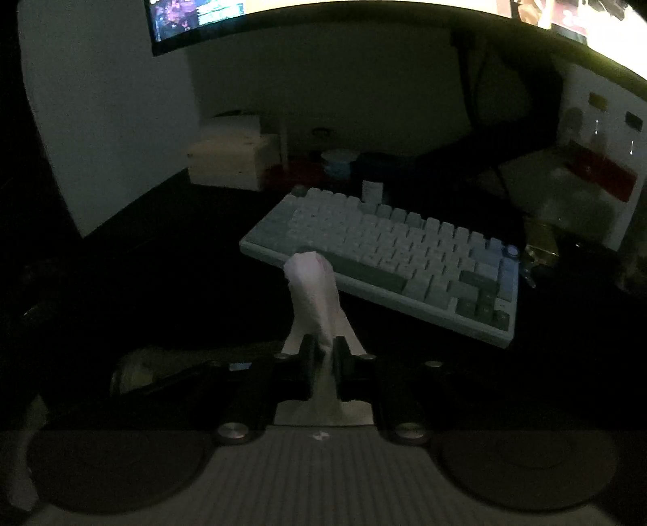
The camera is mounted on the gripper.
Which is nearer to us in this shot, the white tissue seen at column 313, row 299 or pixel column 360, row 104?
The white tissue seen at column 313, row 299

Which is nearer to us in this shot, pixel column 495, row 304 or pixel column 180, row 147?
Pixel column 495, row 304

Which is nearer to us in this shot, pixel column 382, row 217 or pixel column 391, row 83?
Pixel column 382, row 217

